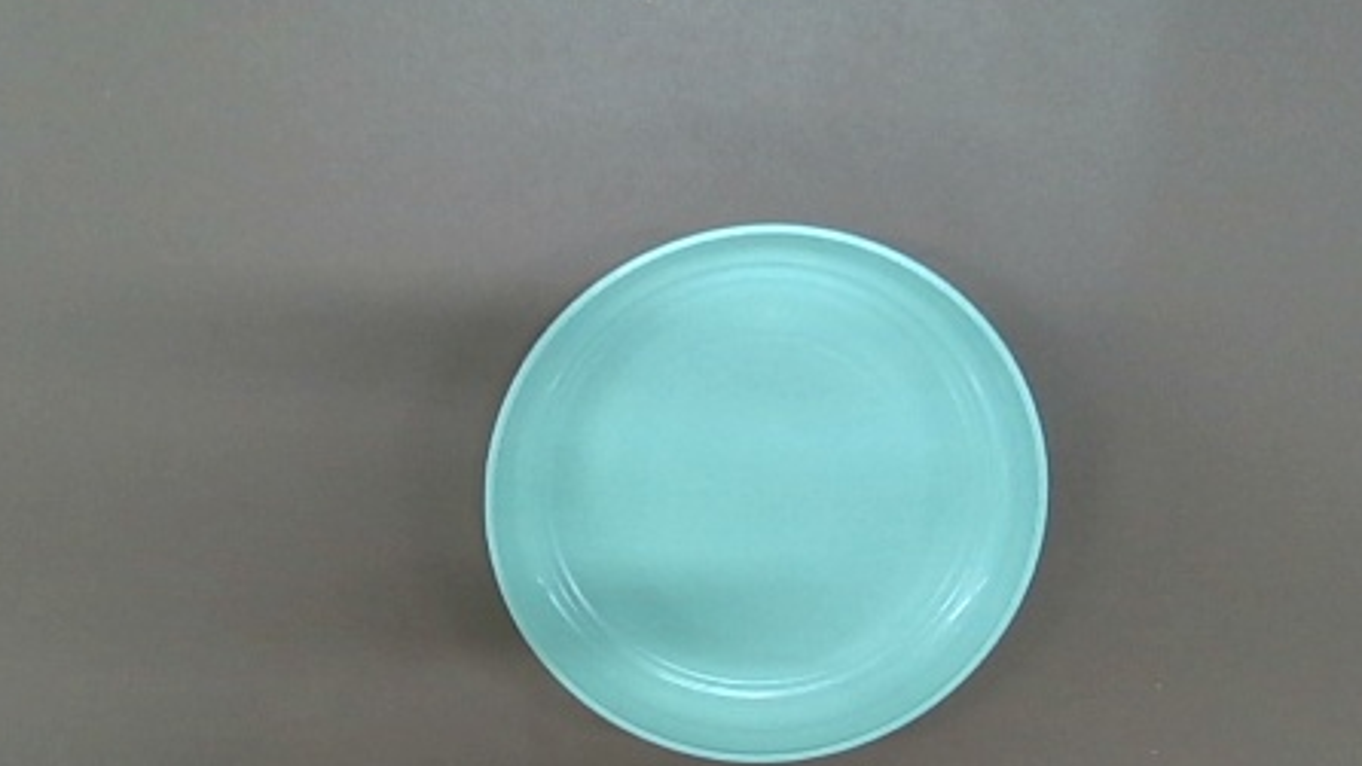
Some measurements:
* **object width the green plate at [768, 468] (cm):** 20
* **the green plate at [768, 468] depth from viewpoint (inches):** 17
